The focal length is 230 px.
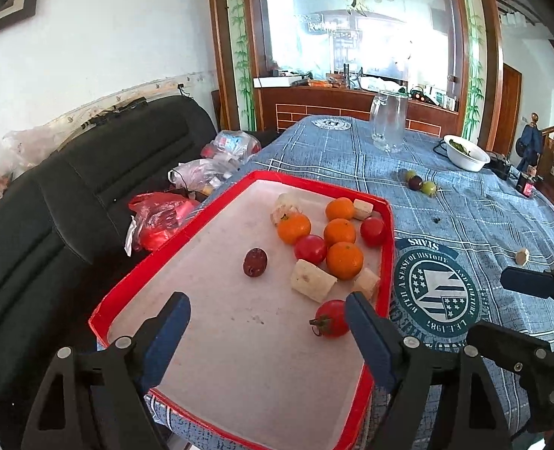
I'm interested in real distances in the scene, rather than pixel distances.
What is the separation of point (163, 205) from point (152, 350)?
68.0 centimetres

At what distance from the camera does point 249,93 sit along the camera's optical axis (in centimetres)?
140.7

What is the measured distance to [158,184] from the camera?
878 millimetres

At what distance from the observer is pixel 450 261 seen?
0.224m

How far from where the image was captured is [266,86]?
115.6 cm

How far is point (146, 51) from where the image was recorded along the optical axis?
878 mm

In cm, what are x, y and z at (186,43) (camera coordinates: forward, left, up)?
(112.1, 58.9, 124.3)

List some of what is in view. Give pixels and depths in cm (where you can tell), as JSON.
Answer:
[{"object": "black sofa", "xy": [64, 196]}, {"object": "red tray", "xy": [173, 245], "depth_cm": 21.2}, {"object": "dark date", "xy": [255, 263], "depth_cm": 20.5}, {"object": "pale chunk", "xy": [522, 255]}, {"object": "stemmed tomato", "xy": [330, 318], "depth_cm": 15.0}]

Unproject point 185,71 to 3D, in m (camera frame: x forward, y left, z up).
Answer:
(1.221, 0.597, 1.042)

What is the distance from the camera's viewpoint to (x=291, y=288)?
0.202 metres

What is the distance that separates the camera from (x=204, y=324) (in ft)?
0.553

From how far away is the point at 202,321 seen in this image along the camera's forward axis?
17.0cm

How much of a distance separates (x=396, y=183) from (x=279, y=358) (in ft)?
1.164

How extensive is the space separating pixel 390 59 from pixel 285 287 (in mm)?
1445

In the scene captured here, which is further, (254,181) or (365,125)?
(365,125)

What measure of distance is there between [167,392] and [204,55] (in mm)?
1879

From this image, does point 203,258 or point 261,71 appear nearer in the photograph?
point 203,258

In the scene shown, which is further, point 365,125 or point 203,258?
point 365,125
